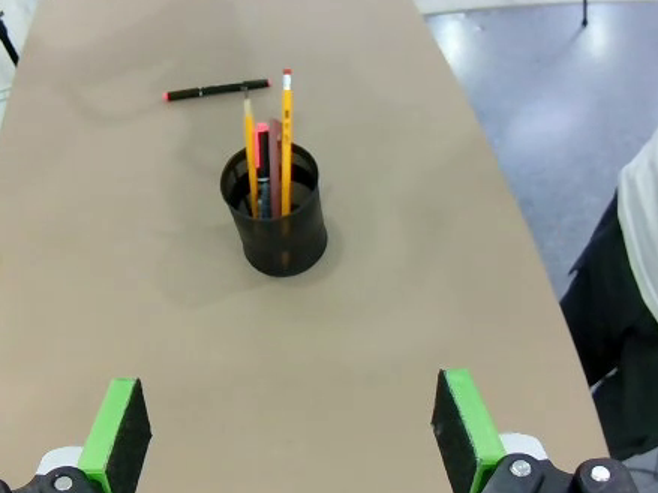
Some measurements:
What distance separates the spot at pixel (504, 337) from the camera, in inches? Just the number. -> 18.1
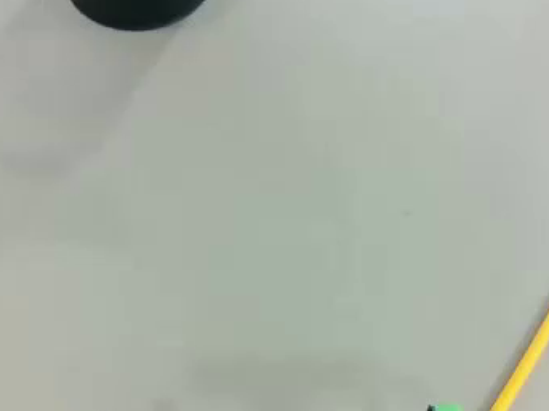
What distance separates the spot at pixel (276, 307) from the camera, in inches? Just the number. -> 10.5
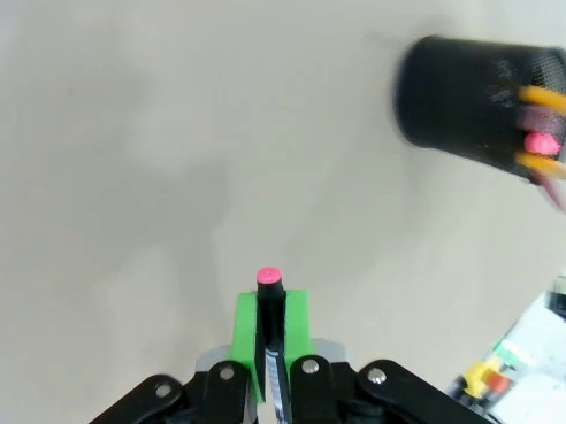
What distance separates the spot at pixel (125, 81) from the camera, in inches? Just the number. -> 7.2
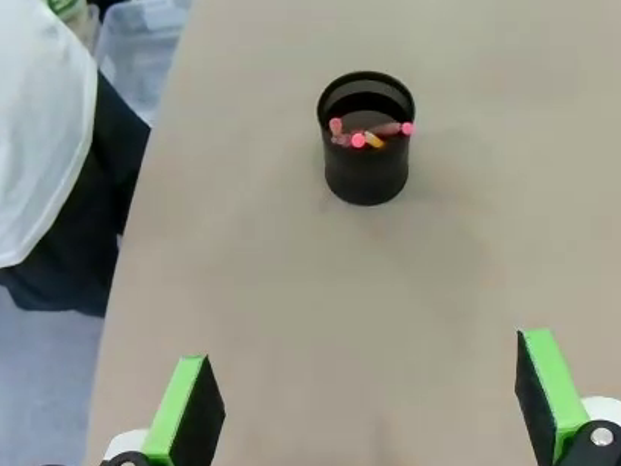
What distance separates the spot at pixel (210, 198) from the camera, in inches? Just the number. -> 21.3
